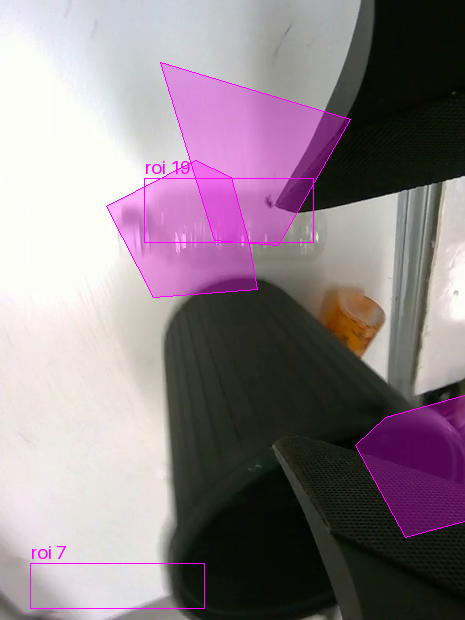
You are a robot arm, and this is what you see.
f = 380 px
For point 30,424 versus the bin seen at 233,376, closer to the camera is the bin seen at 233,376.
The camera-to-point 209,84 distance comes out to 0.350 m.
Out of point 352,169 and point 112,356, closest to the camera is point 352,169.
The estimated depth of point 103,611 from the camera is 0.706 m.
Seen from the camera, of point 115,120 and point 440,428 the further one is point 115,120.
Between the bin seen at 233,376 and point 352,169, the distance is 0.198 m.
